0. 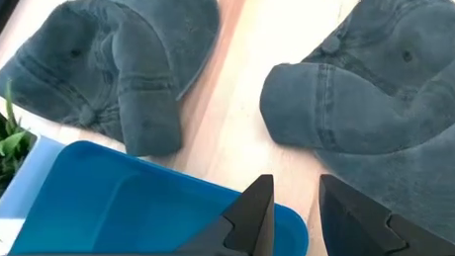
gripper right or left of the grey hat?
left
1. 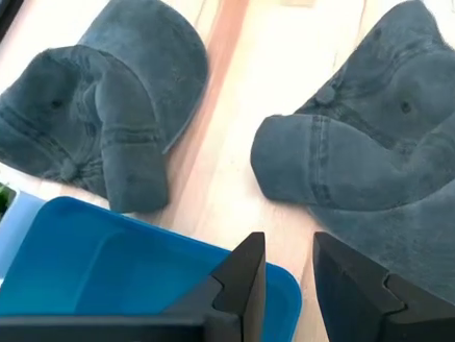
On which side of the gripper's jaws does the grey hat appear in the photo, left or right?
right
